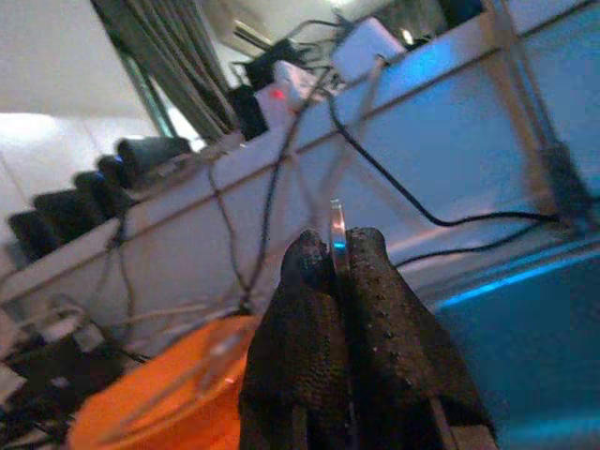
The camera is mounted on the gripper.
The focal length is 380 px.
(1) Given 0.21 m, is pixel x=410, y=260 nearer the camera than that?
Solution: No.
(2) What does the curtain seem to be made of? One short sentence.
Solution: It seems to be made of fabric.
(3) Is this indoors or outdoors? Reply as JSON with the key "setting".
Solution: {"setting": "indoors"}
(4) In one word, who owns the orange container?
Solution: Unknown
